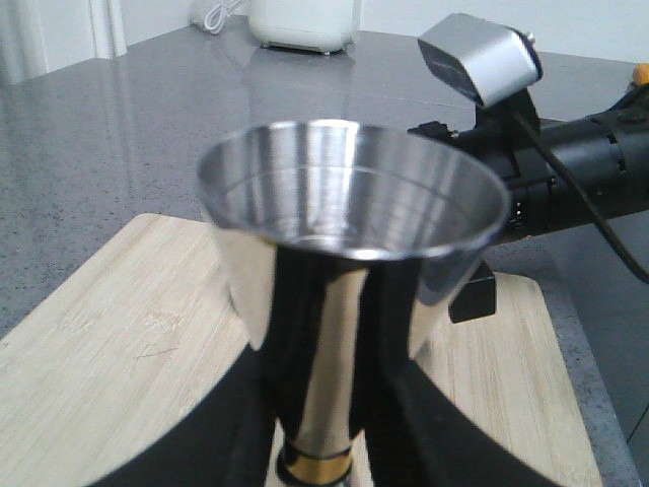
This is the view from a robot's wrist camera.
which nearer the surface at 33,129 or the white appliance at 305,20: the surface at 33,129
